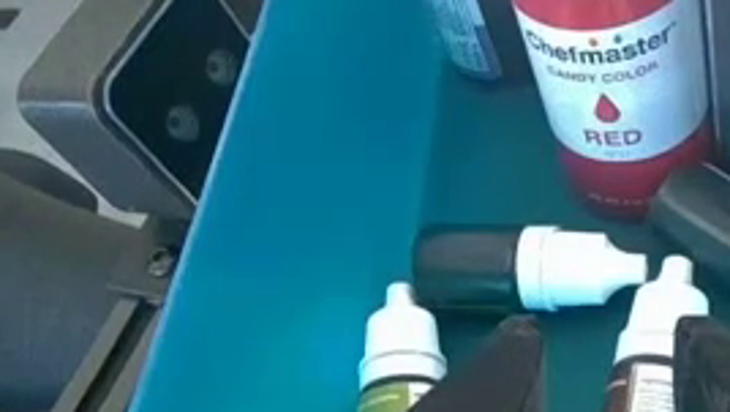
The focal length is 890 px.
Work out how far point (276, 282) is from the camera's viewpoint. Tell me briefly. About 15.9 centimetres from the camera.
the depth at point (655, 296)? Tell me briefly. About 16.4 centimetres.
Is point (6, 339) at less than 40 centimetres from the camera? no
